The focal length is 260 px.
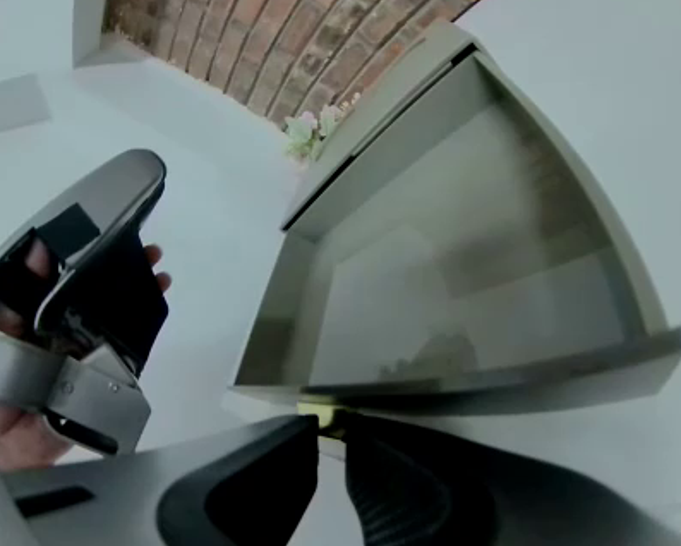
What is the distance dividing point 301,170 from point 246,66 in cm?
27.9

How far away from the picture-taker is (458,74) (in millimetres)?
127

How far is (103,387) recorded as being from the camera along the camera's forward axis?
96mm

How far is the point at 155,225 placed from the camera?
18.51 inches

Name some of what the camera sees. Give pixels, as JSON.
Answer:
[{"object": "drawer", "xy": [462, 280]}]

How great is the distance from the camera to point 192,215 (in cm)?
50.3

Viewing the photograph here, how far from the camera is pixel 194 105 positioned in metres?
0.50

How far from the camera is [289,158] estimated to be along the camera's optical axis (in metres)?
0.60

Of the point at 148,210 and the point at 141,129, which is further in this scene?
the point at 141,129

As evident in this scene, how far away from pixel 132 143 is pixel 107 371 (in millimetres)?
578

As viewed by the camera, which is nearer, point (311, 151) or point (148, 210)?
point (148, 210)

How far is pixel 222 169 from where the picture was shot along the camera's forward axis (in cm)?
50.3

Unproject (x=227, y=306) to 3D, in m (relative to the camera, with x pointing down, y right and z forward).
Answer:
(0.072, -0.249, 0.537)

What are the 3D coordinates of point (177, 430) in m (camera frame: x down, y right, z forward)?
(0.305, -0.319, 0.404)

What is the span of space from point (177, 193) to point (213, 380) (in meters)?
0.40

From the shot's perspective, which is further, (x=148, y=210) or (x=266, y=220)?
(x=266, y=220)

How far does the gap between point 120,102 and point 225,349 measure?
595mm

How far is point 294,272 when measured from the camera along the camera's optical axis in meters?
0.27
